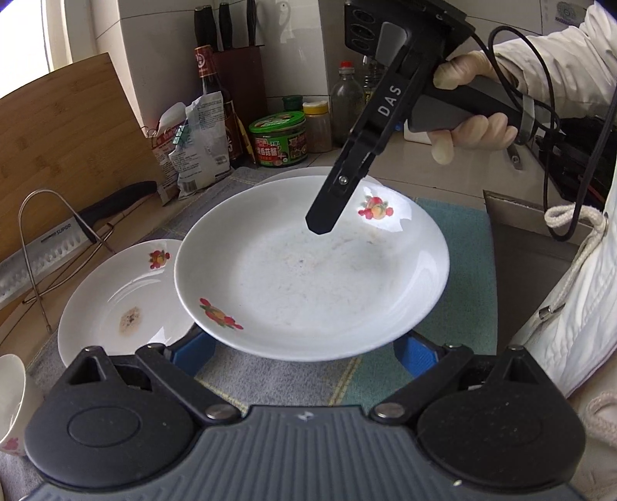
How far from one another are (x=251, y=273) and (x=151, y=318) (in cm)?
13.3

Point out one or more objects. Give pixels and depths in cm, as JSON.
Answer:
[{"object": "raised plate", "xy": [312, 270], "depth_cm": 19.7}]

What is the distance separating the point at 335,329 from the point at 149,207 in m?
0.427

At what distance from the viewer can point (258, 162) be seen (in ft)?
1.650

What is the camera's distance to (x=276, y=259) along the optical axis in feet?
0.677

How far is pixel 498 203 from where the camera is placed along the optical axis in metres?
0.382

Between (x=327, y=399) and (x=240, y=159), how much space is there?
1.513 ft

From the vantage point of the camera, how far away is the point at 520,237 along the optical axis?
412 millimetres

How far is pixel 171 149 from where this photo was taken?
437 millimetres

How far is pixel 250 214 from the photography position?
0.744 ft

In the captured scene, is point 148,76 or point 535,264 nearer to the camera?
point 148,76

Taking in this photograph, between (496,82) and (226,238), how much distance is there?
0.251 m

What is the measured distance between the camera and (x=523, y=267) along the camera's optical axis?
17.29 inches

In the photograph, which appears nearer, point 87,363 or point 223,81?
point 87,363

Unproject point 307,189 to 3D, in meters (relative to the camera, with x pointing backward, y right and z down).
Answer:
(-0.238, 0.002, -0.059)

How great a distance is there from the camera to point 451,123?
0.178 meters

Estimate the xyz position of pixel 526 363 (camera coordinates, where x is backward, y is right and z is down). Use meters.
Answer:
(-0.070, 0.074, 0.035)

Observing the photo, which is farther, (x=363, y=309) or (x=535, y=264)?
(x=535, y=264)
